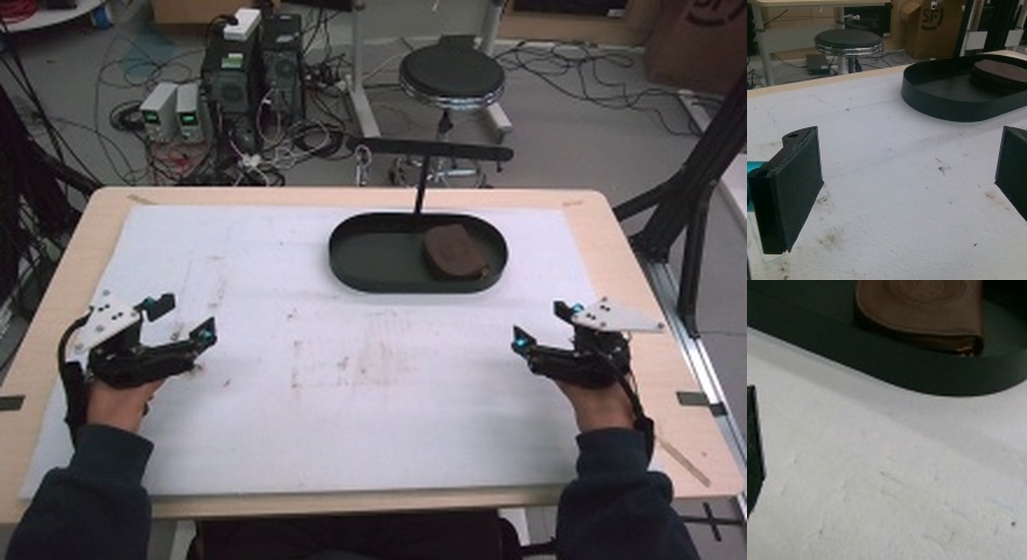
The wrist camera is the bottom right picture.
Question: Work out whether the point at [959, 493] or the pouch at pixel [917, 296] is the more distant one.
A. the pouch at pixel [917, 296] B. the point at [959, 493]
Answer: A. the pouch at pixel [917, 296]

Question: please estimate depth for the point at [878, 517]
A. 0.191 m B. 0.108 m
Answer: A. 0.191 m

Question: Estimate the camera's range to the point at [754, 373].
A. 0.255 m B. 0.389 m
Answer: A. 0.255 m

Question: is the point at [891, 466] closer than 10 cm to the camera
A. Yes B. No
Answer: B. No

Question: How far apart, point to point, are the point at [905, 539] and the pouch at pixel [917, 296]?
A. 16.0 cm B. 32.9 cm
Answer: A. 16.0 cm

